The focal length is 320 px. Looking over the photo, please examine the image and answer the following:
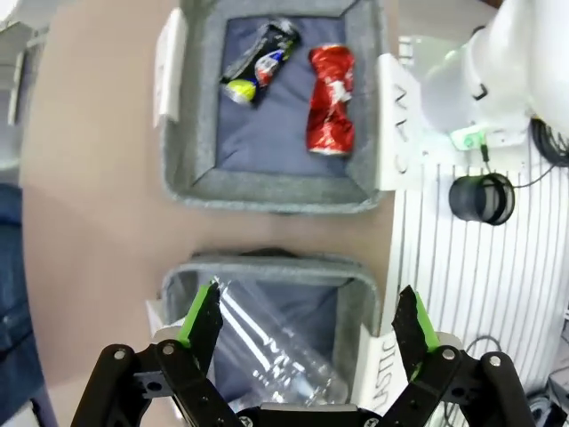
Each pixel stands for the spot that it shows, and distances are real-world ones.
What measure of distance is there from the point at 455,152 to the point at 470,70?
0.187 meters

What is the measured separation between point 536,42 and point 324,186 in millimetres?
272

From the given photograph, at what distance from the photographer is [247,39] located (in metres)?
0.383

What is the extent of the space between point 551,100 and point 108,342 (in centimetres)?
62.3

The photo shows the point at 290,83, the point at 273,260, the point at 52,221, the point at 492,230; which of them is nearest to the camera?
the point at 273,260

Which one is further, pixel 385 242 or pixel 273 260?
pixel 385 242

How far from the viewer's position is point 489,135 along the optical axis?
458 mm

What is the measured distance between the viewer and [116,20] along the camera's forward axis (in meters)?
0.403

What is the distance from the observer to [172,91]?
307mm

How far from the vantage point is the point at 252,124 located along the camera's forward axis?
38.9 cm

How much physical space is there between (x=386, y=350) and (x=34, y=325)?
60.0 cm

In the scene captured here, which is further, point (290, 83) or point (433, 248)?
point (433, 248)

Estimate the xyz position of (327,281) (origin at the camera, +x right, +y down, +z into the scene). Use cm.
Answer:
(5.4, 7.9, 39.6)

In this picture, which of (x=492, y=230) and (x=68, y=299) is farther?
(x=492, y=230)

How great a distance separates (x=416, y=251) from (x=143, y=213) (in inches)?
17.39

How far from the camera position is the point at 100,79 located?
16.17 inches

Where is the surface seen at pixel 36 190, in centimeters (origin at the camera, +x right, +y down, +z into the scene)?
(-42.3, -4.7, 43.3)

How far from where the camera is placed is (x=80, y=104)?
0.416 metres

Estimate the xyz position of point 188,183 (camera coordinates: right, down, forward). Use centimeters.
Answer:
(-10.9, -3.9, 35.2)

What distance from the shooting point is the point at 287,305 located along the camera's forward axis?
0.405 m

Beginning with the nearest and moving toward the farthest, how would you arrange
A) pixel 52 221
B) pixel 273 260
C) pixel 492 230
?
pixel 273 260 < pixel 52 221 < pixel 492 230

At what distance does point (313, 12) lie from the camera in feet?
1.203

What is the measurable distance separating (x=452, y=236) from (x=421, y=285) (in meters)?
0.102
